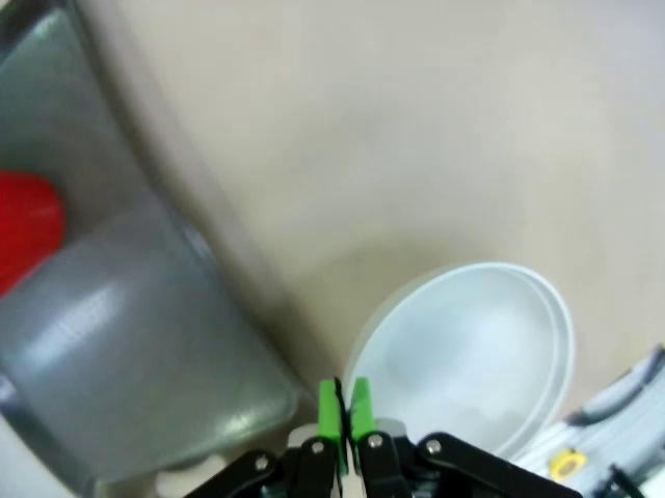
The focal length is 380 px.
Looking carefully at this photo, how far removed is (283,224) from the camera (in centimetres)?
21.4

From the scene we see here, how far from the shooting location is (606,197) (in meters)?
0.243

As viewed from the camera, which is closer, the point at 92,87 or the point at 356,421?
the point at 356,421

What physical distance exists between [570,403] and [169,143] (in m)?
0.393

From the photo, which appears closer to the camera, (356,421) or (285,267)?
(356,421)

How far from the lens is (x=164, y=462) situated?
24.1 cm

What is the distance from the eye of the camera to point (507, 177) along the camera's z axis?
22.7 centimetres

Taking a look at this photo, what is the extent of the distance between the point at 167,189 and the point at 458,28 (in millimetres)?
204

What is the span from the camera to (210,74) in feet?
0.611

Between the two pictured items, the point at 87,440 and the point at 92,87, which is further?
the point at 87,440

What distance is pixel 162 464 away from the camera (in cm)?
24.2

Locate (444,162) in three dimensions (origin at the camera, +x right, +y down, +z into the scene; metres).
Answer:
(0.073, -0.058, 0.219)

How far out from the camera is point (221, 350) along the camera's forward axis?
0.222 meters

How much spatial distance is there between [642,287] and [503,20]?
0.917 ft

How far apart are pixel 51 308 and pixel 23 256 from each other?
6.5 cm

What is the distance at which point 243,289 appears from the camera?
217 mm

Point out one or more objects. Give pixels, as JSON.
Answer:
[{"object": "bowl", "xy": [469, 353]}]

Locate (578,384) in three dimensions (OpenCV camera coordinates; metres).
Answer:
(0.240, 0.121, 0.286)
